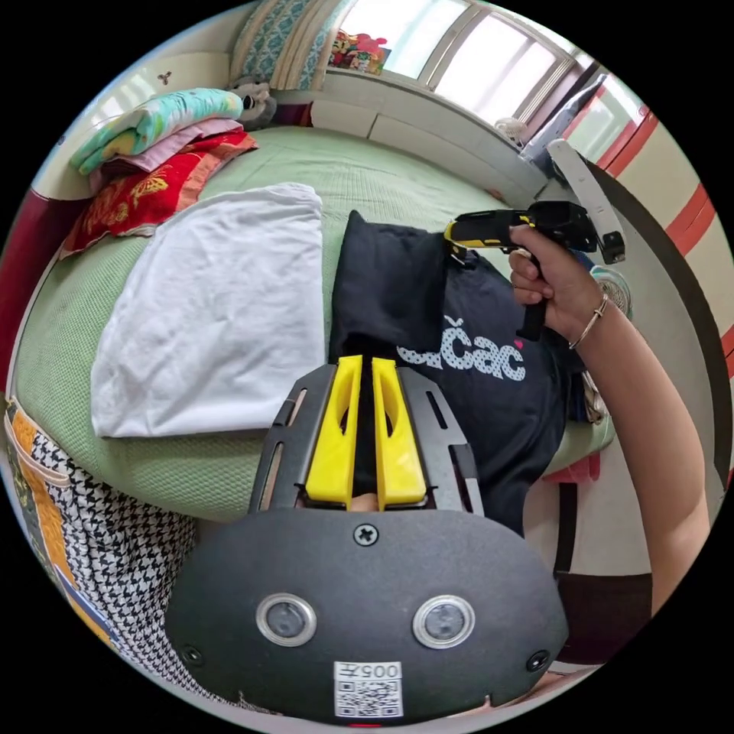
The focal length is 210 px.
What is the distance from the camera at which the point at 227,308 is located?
0.618ft

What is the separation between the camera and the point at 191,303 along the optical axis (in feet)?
0.578

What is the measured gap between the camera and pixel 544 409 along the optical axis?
322 millimetres

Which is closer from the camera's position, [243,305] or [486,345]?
[243,305]

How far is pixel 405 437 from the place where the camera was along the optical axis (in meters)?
0.079

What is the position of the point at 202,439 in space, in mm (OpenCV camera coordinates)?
(-173, 70, 176)

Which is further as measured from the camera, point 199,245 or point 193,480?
point 199,245

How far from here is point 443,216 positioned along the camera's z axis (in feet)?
1.636

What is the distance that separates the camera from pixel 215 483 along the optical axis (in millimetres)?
171

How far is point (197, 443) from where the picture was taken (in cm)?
17.2

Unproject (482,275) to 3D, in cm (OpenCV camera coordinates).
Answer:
(25.0, -21.3, 41.3)

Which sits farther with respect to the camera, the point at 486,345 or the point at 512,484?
the point at 486,345

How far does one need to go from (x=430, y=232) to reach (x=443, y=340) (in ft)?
0.962

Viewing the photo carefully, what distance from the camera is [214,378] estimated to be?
176 millimetres

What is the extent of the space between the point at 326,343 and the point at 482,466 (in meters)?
0.261

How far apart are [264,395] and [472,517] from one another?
0.645ft

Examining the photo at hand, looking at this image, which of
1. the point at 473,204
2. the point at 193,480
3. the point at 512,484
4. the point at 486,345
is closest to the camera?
the point at 193,480

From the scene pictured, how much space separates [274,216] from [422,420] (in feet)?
1.045

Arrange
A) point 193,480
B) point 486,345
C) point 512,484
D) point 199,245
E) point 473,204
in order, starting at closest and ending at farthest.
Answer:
point 193,480
point 199,245
point 512,484
point 486,345
point 473,204

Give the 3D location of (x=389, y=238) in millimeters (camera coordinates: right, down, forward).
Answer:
(35, -239, 345)

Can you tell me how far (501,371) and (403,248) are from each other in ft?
0.914

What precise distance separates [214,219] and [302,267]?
0.157 meters

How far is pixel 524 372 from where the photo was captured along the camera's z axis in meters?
0.346
